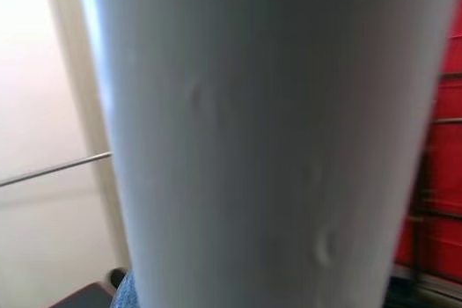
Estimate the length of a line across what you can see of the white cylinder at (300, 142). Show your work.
Physical size: about 6.4 cm
Opposite edges: (112, 142), (420, 142)
Size in pixels = 420 - 112 = 308 px
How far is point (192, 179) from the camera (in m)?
0.07
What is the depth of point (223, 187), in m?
0.07
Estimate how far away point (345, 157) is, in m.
0.06
